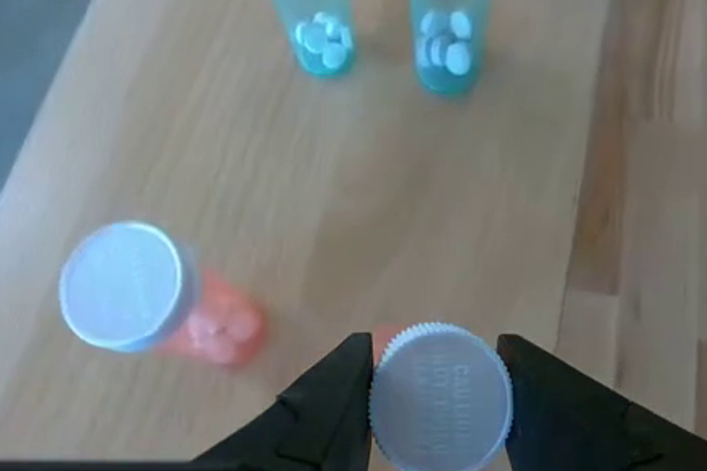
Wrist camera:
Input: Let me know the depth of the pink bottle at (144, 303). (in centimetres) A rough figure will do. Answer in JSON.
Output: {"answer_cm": 11}
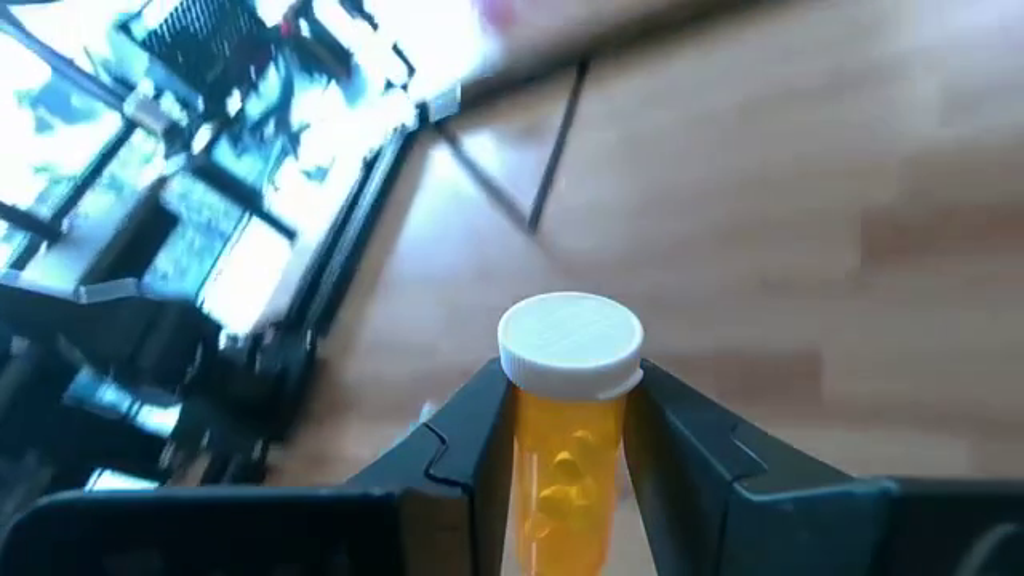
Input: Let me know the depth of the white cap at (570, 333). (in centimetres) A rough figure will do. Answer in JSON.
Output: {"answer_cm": 9}
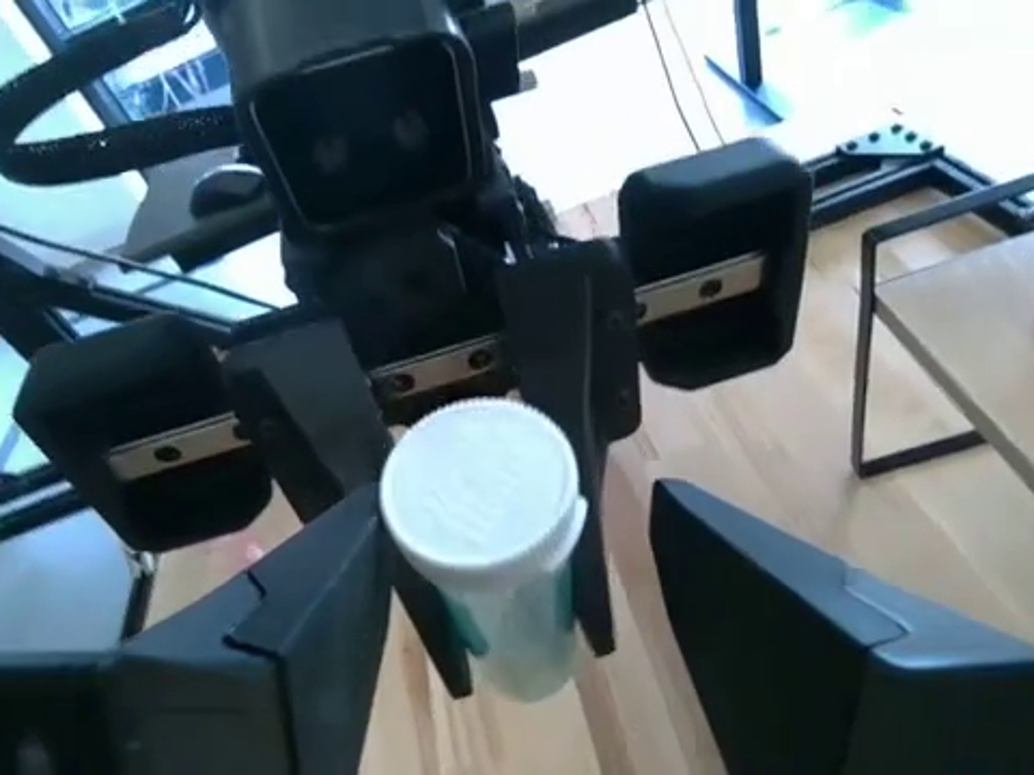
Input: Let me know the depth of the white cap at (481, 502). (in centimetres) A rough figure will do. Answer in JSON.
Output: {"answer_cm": 9}
